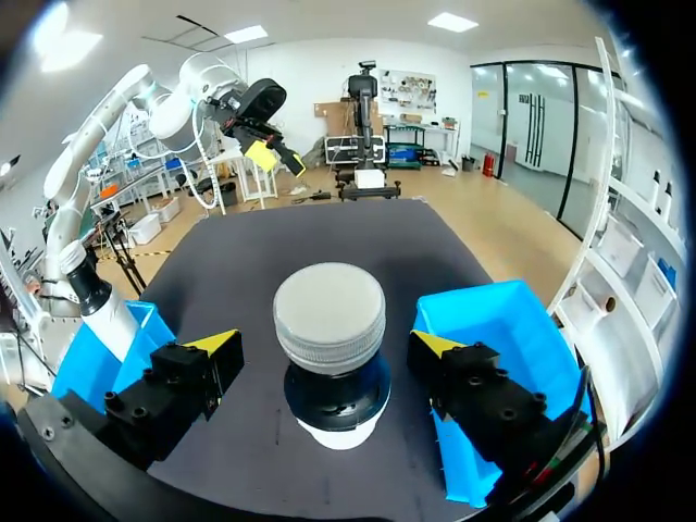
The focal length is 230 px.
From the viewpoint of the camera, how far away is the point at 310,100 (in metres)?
3.30

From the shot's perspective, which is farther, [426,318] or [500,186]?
[500,186]

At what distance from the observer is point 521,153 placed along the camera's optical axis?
2548 mm

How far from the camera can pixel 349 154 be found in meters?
3.23

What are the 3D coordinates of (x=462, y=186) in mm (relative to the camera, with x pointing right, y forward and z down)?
(1834, 2852, -982)

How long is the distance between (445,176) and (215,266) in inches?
143.60

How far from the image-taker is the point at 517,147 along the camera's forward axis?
102.64 inches

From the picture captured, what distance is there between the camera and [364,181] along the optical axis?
2.35 m

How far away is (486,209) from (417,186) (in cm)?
99.3

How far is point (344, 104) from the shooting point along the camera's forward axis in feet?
10.45

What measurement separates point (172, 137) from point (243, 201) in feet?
8.61

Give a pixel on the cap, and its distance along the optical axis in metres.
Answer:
(328, 313), 0.067 metres

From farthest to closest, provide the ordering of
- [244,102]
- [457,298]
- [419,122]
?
[419,122]
[244,102]
[457,298]

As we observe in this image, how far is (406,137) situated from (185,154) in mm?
4031

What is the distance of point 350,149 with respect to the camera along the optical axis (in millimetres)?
3187

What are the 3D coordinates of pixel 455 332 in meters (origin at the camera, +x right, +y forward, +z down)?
(0.160, 0.265, 0.104)

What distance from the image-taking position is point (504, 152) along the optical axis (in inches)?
114.60
